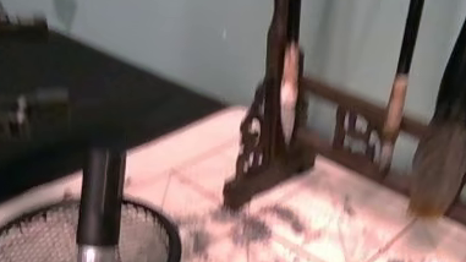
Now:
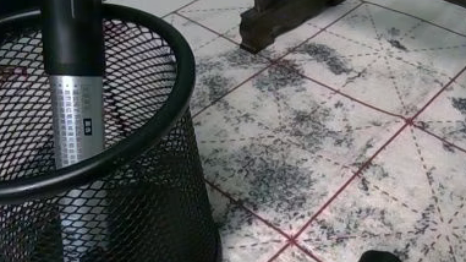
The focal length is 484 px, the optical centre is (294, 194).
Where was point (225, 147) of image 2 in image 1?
out of view
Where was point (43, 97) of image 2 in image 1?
[66, 254]
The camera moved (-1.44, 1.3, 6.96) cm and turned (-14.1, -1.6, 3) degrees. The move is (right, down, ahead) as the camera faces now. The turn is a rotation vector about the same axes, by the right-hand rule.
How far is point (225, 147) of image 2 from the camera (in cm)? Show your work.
Match in image 1: out of view, so can't triangulate
Depth by eye: about 26.0 cm
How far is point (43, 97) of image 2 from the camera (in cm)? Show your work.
Match in image 1: (66, 254)
Lens distortion: small
Without the rotation = (66, 254) rotated by (14.1, 1.6, -3) degrees = (83, 146)
Shift in y = 146 - 97 = 49 px
Pixels from centre = 146 - 194 = -48 px
Depth = (focal length * move down - pixels from centre * move ahead) / shift = (484 * 1.3 - (-48) * 6.96) / 49 = (629.2 - (-334.08)) / 49 = 963.28 / 49 = 19.7 cm
